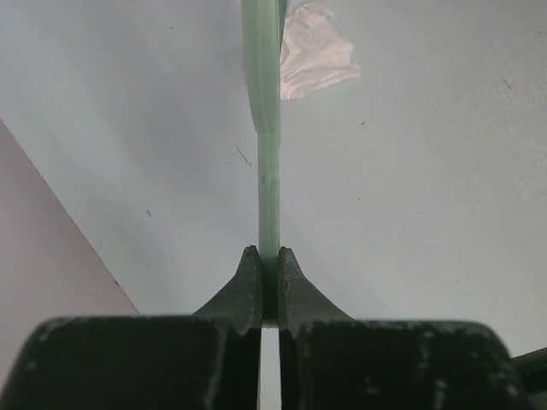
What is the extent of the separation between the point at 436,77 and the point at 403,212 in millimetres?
122

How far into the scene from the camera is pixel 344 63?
0.973 ft

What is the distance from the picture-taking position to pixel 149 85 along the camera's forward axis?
349 mm

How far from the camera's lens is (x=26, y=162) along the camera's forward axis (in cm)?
41.9

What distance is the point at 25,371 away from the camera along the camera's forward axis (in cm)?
3.2

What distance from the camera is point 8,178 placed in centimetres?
42.8

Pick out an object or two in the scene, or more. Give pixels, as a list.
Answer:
- thin green sweeper blade [267, 128]

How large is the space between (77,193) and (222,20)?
10.62 inches

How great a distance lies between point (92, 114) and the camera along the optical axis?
0.375m

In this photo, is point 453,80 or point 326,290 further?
point 326,290

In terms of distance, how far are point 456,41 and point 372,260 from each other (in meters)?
0.209

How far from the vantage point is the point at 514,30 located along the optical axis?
0.261 metres

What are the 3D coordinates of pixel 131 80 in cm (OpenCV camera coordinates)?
(-15.4, -13.5, 35.3)

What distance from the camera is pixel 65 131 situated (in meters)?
0.391

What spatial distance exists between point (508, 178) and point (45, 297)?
1.681ft

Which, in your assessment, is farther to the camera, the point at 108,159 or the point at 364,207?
the point at 108,159

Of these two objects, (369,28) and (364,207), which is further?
(364,207)

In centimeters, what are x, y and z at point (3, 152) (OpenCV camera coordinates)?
(-35.1, -7.1, 42.6)
